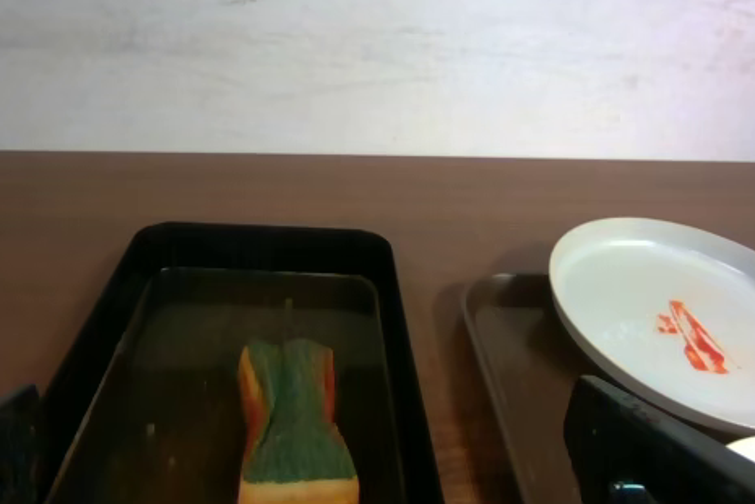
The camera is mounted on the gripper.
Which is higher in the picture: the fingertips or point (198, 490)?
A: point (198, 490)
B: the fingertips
B
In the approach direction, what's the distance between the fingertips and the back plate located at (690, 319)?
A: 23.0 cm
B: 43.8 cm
A
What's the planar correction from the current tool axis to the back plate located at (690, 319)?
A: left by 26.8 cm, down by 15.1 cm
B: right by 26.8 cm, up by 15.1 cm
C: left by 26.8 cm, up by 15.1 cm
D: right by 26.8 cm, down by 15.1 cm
D
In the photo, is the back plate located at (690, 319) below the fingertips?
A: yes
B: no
B
